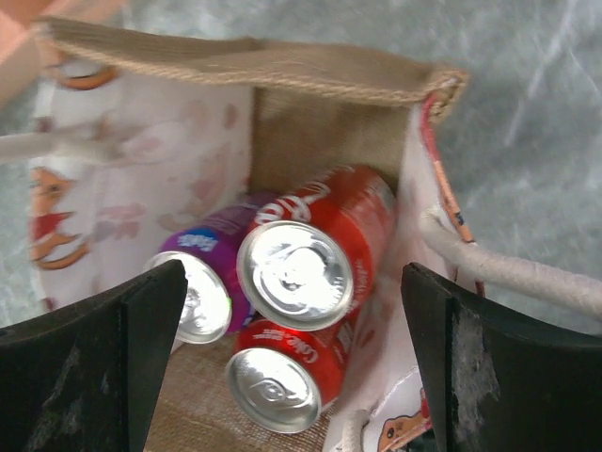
* **width of the red can at column 310, row 254:** 0.060 m
* **distance camera to the bag at column 340, row 118:** 0.247 m
* **more distant of the purple Fanta can at column 218, row 310 / the cream loop handle at column 531, row 278:** the purple Fanta can
